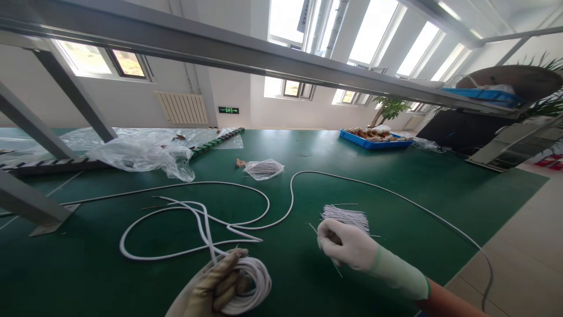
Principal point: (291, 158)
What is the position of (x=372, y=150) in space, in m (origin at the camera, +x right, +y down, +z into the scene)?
(0.630, -0.083, 1.074)

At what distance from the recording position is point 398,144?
1.084m

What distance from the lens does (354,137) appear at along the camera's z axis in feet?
3.649

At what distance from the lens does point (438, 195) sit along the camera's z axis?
2.175 feet

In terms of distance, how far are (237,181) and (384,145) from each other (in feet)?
3.533

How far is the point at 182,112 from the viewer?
239.1 centimetres

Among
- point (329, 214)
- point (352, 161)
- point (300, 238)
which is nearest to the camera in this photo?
point (300, 238)

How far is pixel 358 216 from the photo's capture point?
0.410 meters

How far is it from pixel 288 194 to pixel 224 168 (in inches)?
12.06

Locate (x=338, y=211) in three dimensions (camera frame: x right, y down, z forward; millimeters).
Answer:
(142, 212, 416)

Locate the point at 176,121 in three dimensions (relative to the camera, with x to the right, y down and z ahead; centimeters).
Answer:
(-208.2, -89.1, 250.5)

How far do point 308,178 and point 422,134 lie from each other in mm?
1681

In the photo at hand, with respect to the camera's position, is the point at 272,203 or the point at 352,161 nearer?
the point at 272,203

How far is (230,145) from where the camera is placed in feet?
2.451

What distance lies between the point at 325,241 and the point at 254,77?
9.422 feet

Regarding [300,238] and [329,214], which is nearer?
[300,238]

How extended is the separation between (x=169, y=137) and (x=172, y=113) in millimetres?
2575

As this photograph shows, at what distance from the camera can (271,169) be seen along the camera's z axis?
0.512 metres

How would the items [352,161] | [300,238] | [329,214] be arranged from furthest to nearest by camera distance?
[352,161]
[329,214]
[300,238]

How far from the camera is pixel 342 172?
66.7cm

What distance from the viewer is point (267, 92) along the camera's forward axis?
2.652m

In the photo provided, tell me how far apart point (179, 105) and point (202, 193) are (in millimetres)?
2826
